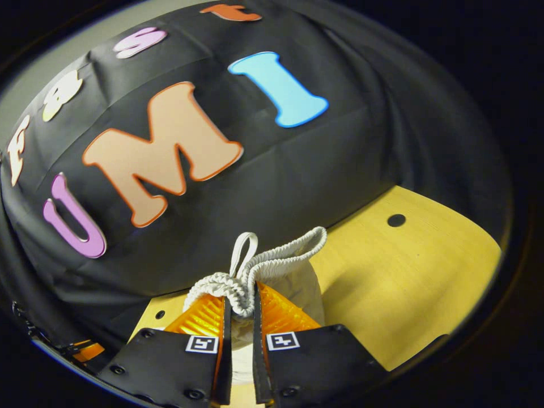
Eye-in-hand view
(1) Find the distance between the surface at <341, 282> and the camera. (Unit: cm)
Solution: The surface at <341, 282> has a depth from the camera of 33.0 cm.
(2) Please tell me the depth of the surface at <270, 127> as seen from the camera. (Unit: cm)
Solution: Relative to the camera, the surface at <270, 127> sits at a depth of 37.6 cm.
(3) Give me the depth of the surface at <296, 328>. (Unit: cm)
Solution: The surface at <296, 328> lies at roughly 7.3 cm from the camera.
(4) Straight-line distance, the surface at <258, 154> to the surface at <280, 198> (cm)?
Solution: The 3D distance between the surface at <258, 154> and the surface at <280, 198> comes to 12.3 cm.
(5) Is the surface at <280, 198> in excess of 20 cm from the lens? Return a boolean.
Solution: true
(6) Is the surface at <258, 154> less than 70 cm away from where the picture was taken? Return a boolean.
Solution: true
